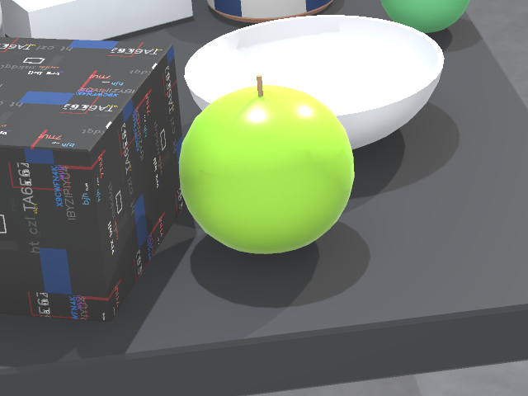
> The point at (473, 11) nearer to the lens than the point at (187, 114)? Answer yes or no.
No
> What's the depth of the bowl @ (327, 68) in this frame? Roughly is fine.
~40in
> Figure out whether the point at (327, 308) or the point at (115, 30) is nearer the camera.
The point at (327, 308)
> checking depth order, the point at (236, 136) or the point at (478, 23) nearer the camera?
The point at (236, 136)
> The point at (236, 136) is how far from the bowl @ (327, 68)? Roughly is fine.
~8in
